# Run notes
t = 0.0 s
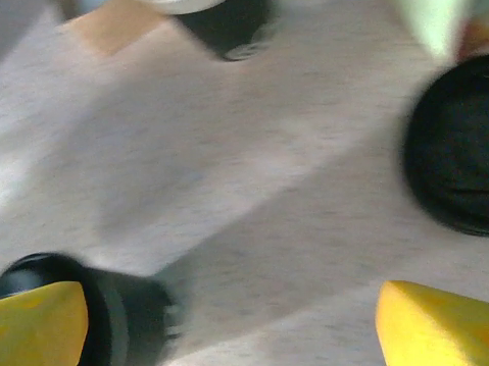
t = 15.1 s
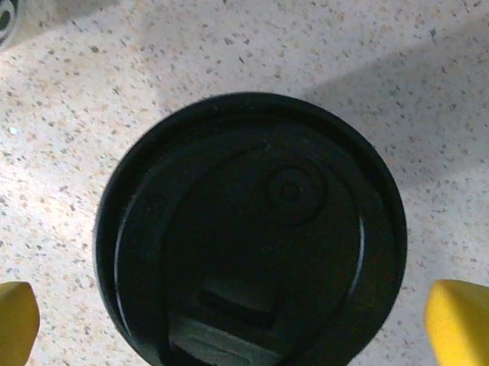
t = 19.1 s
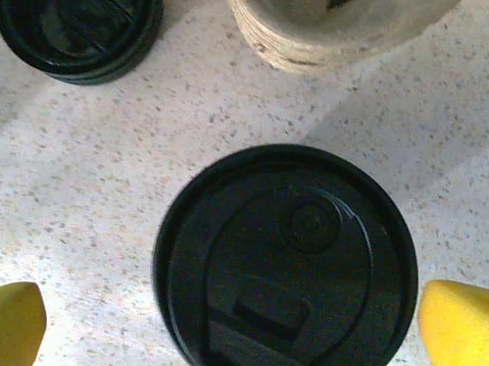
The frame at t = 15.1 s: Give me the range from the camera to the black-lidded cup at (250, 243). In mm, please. ~115mm
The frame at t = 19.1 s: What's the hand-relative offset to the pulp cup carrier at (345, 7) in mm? right by 49mm / up by 54mm / forward by 108mm
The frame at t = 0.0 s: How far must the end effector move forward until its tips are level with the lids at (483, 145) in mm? ~132mm
